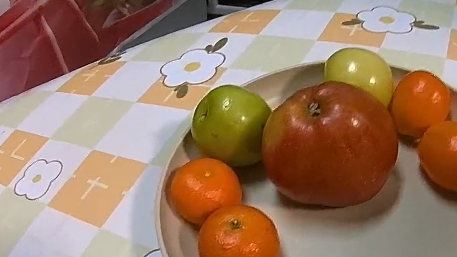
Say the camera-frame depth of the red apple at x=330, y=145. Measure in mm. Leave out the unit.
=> 181
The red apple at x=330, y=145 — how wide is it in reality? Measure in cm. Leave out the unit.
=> 6.8
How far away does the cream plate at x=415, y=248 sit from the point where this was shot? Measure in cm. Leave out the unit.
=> 19.5
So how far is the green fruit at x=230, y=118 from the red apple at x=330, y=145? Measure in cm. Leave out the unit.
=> 5.9
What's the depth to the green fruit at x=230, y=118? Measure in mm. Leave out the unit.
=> 211
